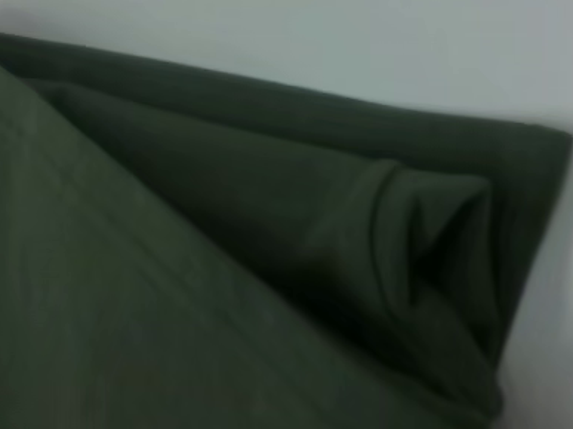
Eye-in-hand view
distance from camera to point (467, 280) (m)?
Approximately 0.23 m.
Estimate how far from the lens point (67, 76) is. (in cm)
It's about 30 cm away.
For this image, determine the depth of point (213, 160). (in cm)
I'd estimate 26 cm.
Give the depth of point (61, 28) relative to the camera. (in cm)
It's 32 cm away.
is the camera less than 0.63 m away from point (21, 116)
yes
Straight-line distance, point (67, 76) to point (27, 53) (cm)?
My estimate is 2 cm.
